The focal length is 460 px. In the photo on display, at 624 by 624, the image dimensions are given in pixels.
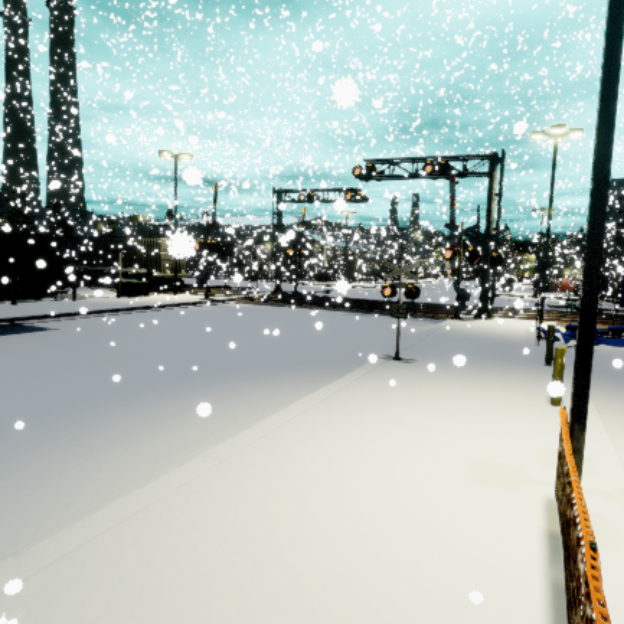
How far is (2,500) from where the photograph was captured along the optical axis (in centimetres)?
573

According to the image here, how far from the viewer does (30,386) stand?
10.6m

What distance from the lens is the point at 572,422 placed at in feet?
17.3

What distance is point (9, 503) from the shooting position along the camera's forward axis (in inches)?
223

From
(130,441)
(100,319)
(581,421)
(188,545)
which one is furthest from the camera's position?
(100,319)

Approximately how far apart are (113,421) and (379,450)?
484 cm

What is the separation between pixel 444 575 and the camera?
12.7 feet

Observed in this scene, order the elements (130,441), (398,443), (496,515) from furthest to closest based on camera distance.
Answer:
(130,441) → (398,443) → (496,515)

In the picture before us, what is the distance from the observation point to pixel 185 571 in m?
3.99

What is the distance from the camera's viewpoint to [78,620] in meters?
3.48

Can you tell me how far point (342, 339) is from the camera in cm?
1808

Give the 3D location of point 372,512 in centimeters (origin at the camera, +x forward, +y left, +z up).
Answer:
(489, -67, -215)

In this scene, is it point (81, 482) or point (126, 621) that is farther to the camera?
point (81, 482)

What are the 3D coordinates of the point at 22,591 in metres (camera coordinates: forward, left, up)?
(3.79, 2.23, -2.18)

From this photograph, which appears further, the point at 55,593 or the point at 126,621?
the point at 55,593

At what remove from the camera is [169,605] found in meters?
3.60

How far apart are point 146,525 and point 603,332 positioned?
68.3 ft

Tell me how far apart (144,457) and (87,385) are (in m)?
4.63

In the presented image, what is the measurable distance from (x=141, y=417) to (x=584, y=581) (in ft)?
25.3

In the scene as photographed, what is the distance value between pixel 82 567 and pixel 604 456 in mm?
6649

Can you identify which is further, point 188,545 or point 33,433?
point 33,433

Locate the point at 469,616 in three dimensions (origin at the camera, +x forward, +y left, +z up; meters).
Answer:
(3.43, -1.21, -2.34)

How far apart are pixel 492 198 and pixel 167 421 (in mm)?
21128
